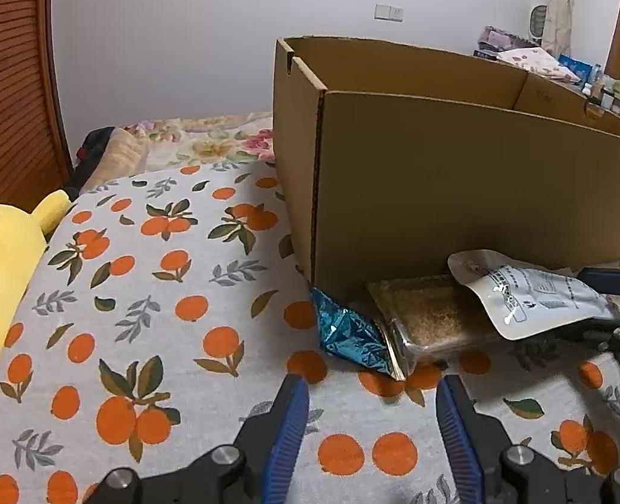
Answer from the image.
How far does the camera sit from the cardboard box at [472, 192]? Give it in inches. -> 7.0 in
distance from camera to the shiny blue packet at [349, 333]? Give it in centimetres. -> 17.1 cm
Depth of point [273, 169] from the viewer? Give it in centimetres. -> 35.2 cm
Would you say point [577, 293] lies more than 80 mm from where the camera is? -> yes
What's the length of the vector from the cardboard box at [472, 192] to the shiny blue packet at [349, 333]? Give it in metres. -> 0.096 m
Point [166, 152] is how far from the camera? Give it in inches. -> 40.8 in
